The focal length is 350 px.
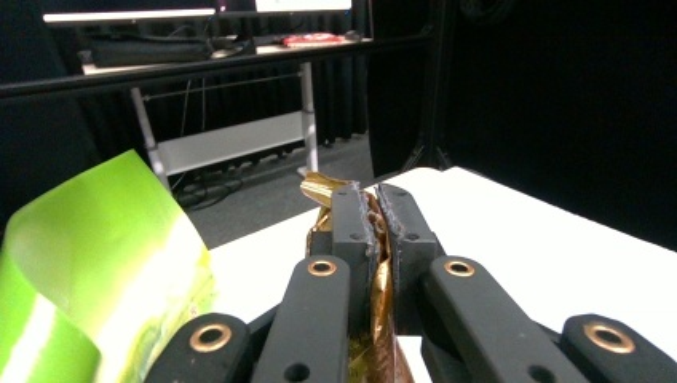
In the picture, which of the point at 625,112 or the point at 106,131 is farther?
the point at 106,131

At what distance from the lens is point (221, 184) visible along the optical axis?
191.1cm

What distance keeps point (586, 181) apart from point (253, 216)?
4.362 ft

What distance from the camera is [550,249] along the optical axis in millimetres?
356

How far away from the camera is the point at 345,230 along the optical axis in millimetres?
86

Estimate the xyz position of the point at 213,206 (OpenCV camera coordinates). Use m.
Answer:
(-0.623, 0.074, 1.723)

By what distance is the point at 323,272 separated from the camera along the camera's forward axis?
2.89 inches

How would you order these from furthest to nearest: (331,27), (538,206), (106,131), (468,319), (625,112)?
(331,27) > (106,131) > (625,112) > (538,206) > (468,319)

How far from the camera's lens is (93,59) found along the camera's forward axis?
0.940 meters

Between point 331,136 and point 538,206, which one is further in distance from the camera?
point 331,136

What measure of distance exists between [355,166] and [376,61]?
79.1 centimetres

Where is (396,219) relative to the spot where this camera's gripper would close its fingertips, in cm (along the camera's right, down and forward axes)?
(0.6, 0.0, -2.3)

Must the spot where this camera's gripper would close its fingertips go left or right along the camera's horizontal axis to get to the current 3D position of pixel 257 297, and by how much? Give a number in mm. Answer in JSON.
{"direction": "left", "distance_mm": 83}

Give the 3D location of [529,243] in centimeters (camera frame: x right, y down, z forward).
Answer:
(20.2, 5.5, 36.5)

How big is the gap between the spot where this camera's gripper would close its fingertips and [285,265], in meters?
0.251

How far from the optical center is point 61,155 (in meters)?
1.089

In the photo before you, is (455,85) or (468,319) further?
(455,85)

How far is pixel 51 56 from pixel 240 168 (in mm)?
1197

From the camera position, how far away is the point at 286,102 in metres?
1.896

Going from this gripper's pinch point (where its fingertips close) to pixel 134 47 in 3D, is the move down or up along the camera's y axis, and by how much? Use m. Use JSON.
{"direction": "up", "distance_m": 0.403}

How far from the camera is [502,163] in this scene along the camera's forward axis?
1383 mm

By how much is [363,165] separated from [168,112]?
1068 mm

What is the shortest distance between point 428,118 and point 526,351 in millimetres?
1518

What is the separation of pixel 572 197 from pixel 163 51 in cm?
138.3

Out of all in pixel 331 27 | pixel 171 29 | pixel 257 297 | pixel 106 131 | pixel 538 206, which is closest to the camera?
pixel 257 297

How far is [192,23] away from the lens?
1442 mm

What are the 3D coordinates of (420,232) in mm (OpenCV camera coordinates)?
(20, 10, 84)
